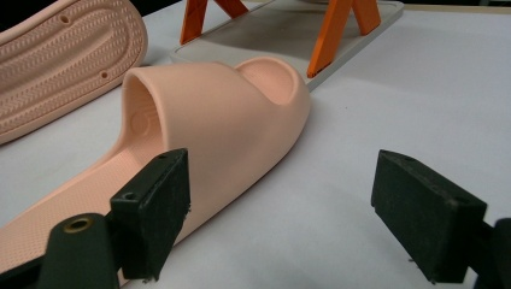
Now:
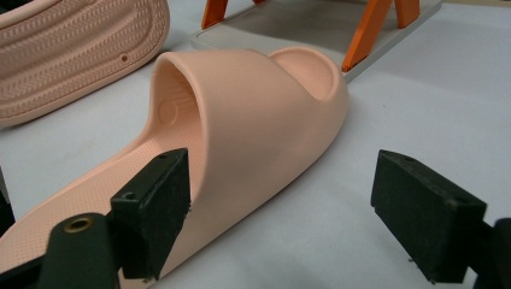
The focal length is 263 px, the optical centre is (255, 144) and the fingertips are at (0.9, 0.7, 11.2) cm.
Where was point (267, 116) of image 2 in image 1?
[226, 122]
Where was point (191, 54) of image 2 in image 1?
[154, 69]
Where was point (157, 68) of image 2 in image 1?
[126, 82]
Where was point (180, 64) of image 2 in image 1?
[143, 78]
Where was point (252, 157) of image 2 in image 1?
[213, 159]
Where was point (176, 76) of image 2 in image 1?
[145, 89]
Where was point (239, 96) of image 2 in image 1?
[198, 105]
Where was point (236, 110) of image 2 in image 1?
[196, 117]
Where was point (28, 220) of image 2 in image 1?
[11, 228]
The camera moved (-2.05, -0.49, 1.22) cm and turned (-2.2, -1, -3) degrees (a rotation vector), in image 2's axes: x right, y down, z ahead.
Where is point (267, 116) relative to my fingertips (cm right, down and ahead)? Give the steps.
Match in image 1: (226, 122)
Lens distortion: small
Corrected for the turn = (226, 122) rotated by (2.2, 1, 3) degrees = (232, 110)
Parallax in x = 232 - 267 = -35 px
Pixels from centre = 232 - 255 = -23 px
Depth = (focal length × move right - pixels from centre × move ahead) / parallax = (263 × (-2.05) - (-23) × 1.22) / (-35) = (-539.15 - (-28.06)) / (-35) = -511.09 / (-35) = 14.6 cm
Right of the camera = (x - centre x) × depth / focal length = (267 - 255) × 14.6 / 263 = 0.7 cm
Down from the camera = (y - centre y) × depth / focal length = (116 - 144) × 14.6 / 263 = -1.6 cm
From the fingertips = (right, down, depth) - fingertips = (0.7, -1.6, 14.6) - (0.9, 0.7, 11.2) = (-0.2, -2.3, 3.4) cm
Would closing now pinch that exact spot? no
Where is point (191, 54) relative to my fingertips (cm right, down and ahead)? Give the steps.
Match in image 1: (154, 69)
Lens distortion: small
Corrected for the turn = (154, 69) rotated by (2.2, 1, 3) degrees = (162, 53)
Parallax in x = 162 - 191 = -29 px
Pixels from centre = 162 - 255 = -93 px
Depth = (focal length × move right - pixels from centre × move ahead) / parallax = (263 × (-2.05) - (-93) × 1.22) / (-29) = (-539.15 - (-113.46)) / (-29) = -425.69 / (-29) = 14.7 cm
Right of the camera = (x - centre x) × depth / focal length = (191 - 255) × 14.7 / 263 = -3.6 cm
Down from the camera = (y - centre y) × depth / focal length = (54 - 144) × 14.7 / 263 = -5.0 cm
From the fingertips = (right, down, depth) - fingertips = (-3.6, -5.0, 14.7) - (0.9, 0.7, 11.2) = (-4.5, -5.7, 3.5) cm
Would closing now pinch that exact spot? no
